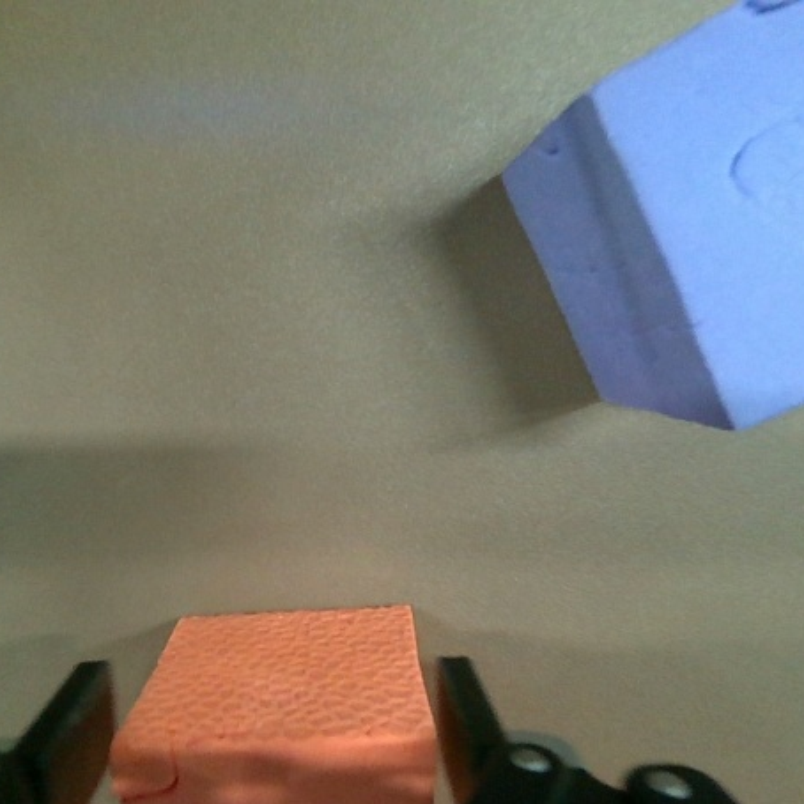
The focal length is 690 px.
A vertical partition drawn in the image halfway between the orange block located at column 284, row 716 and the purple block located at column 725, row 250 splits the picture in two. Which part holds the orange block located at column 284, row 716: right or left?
left
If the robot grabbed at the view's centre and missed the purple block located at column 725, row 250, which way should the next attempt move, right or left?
right
